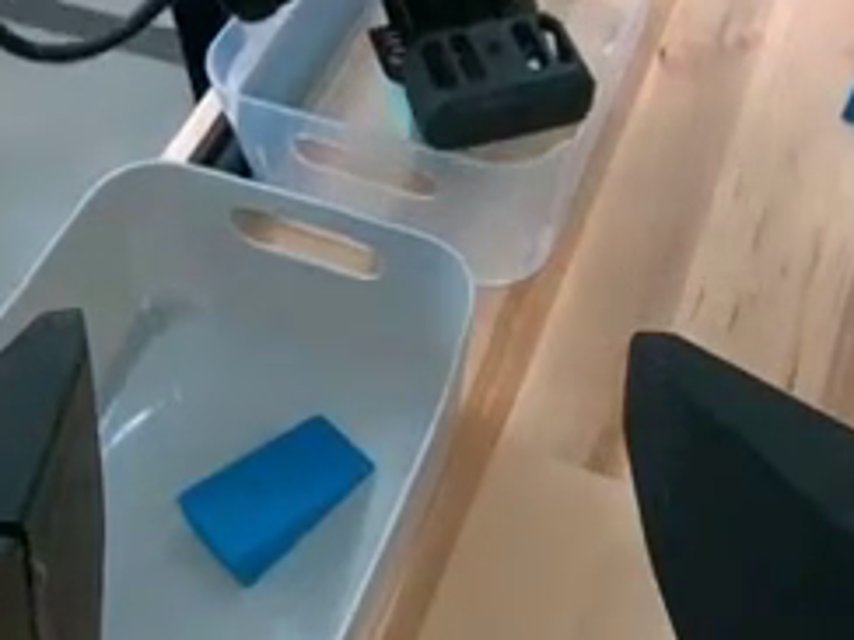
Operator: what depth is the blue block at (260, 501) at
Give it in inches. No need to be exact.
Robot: Approx. 15in
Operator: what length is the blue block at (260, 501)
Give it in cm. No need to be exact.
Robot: Approx. 6cm
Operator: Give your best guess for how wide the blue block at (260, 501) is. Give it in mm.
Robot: Approx. 32mm
